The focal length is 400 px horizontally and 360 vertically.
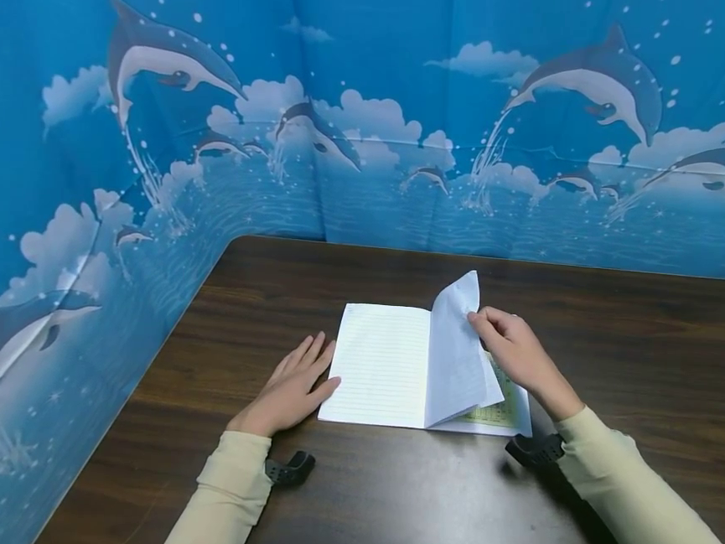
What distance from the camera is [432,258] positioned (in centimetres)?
74.2

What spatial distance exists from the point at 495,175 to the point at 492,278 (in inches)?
8.17

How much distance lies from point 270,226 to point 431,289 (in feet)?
1.198

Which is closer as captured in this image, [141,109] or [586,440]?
[586,440]

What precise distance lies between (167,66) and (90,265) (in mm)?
302

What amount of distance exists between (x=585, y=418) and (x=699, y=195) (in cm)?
42.0

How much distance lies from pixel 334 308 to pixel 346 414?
7.63 inches

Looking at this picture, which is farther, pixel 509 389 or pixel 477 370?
pixel 509 389

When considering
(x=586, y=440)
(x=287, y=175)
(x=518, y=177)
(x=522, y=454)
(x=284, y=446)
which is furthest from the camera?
(x=287, y=175)

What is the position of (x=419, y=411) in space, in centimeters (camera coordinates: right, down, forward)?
(7.8, 21.2, 53.6)

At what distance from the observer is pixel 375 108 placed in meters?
0.542

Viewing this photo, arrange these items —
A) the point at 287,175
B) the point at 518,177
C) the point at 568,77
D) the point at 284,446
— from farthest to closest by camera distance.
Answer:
the point at 287,175 → the point at 518,177 → the point at 284,446 → the point at 568,77

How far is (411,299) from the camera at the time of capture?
2.165 ft

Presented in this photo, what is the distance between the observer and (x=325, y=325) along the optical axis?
64.7 cm

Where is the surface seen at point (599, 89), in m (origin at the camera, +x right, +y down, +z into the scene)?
(0.290, -0.250, 0.456)

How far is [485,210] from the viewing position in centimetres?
65.8

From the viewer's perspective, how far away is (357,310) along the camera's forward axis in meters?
0.652

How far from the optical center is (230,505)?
0.430 metres

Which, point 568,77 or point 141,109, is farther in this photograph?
point 141,109

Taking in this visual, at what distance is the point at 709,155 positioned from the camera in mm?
481

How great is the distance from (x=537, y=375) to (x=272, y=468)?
12.83 inches

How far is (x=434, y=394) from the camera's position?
0.530 meters

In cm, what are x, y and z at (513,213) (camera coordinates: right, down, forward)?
(25.4, -11.1, 64.4)
